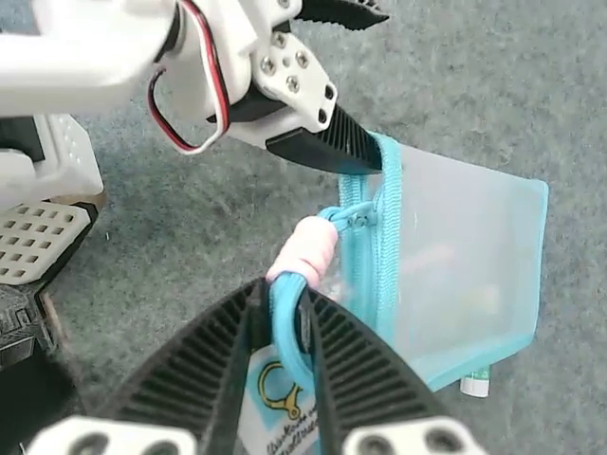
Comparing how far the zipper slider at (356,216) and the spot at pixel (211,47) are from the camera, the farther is the zipper slider at (356,216).
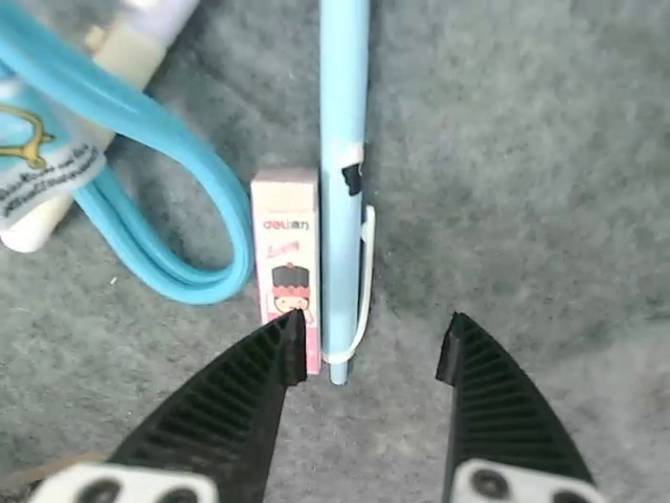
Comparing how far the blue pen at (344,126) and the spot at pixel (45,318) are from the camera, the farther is the spot at pixel (45,318).
